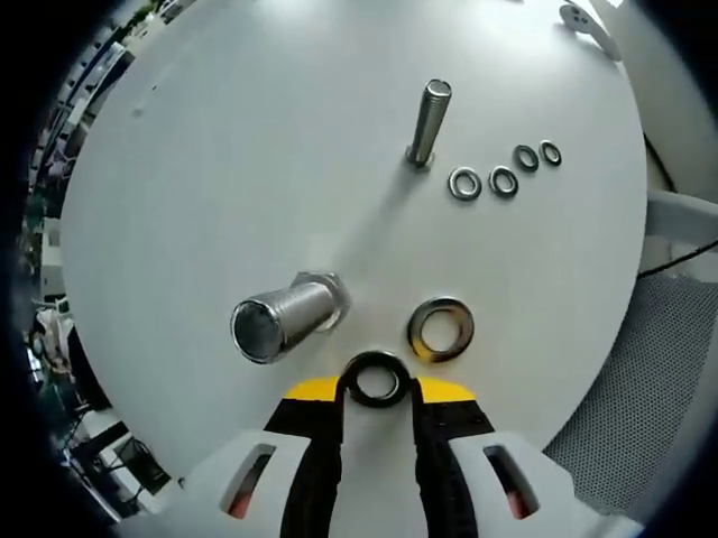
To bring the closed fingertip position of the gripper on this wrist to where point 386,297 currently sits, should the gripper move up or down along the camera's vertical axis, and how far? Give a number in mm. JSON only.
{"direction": "up", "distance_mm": 38}

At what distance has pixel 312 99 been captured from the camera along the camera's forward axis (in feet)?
0.398

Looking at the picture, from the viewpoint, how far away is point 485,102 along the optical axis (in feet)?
0.380

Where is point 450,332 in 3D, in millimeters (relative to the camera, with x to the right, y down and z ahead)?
(40, 31, 121)

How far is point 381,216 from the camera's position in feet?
0.397

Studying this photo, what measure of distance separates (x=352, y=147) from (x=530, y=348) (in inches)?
6.26

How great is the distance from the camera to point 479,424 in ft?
0.208

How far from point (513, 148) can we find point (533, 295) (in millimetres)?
92

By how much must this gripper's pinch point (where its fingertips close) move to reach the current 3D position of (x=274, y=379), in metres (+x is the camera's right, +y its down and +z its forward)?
(-0.059, 0.014, 0.002)

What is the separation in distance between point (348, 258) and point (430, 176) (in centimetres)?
6.3

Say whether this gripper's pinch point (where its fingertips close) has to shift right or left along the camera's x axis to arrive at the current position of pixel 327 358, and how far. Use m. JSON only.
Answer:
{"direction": "left", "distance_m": 0.024}

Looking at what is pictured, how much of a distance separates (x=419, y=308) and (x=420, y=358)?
2.8cm

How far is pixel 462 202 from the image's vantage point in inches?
4.67

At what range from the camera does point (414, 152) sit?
10.6cm

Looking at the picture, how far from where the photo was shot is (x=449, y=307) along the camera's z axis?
0.387 ft

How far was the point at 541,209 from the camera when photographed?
4.56 inches

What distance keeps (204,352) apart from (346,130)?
6.83 inches

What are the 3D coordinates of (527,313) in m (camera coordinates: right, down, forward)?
(0.090, 0.023, 0.118)

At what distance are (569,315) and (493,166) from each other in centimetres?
10.8

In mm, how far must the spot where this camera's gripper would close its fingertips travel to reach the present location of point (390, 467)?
86

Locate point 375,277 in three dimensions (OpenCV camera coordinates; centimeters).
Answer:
(0.0, 0.2, 12.2)

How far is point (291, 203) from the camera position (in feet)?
0.404
